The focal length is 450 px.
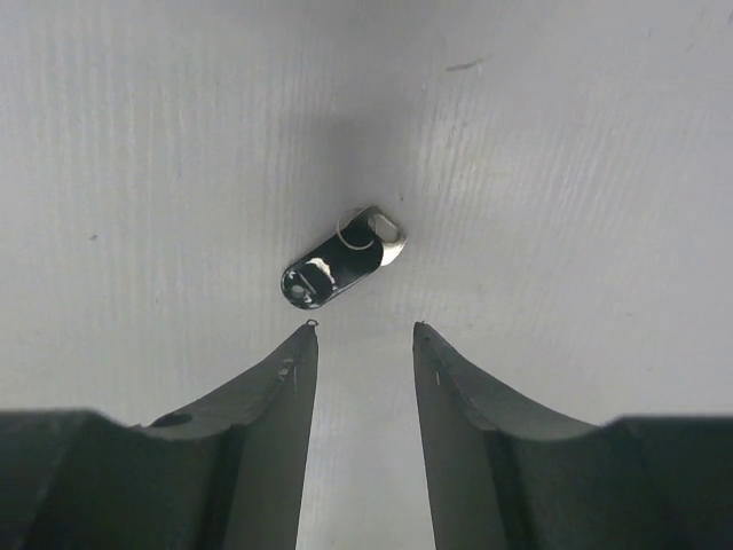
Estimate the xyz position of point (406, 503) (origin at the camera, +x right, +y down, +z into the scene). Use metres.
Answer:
(0.021, 0.123, 0.247)

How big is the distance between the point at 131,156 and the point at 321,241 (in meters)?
0.081

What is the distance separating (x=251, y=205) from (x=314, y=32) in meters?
0.068

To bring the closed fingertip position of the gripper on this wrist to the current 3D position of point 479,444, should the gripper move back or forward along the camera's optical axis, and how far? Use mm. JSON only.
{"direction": "back", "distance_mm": 88}

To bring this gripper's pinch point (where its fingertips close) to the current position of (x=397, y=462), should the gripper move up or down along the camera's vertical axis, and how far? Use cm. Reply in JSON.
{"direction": "down", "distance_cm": 7.8}

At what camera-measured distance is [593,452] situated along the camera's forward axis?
0.122ft

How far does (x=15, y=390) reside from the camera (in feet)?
0.702

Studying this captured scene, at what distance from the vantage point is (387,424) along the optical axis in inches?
8.87

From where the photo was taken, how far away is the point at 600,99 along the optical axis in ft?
0.551

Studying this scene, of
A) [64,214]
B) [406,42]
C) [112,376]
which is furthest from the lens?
[112,376]

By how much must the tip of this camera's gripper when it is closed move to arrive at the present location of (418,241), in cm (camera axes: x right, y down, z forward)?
(2.3, -3.4, 3.9)

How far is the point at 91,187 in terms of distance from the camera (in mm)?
177

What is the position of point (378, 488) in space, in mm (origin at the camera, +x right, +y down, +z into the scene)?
(6, 113, 242)

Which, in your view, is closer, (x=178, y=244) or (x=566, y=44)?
(x=566, y=44)

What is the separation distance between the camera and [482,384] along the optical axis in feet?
0.305

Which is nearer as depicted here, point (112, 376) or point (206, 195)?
point (206, 195)

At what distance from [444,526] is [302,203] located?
129 mm

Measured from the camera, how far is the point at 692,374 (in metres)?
0.216

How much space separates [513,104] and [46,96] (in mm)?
174

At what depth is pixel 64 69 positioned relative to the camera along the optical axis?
0.161 meters

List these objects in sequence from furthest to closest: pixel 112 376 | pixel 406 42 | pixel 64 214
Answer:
pixel 112 376 → pixel 64 214 → pixel 406 42

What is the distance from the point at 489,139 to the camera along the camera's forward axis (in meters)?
0.173

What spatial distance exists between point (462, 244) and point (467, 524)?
132mm

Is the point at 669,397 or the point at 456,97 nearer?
the point at 456,97

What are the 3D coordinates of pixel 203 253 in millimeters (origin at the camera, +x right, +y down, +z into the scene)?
(-70, -12, 189)

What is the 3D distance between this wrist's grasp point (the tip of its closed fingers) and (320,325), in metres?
0.057

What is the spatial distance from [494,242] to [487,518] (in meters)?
0.140
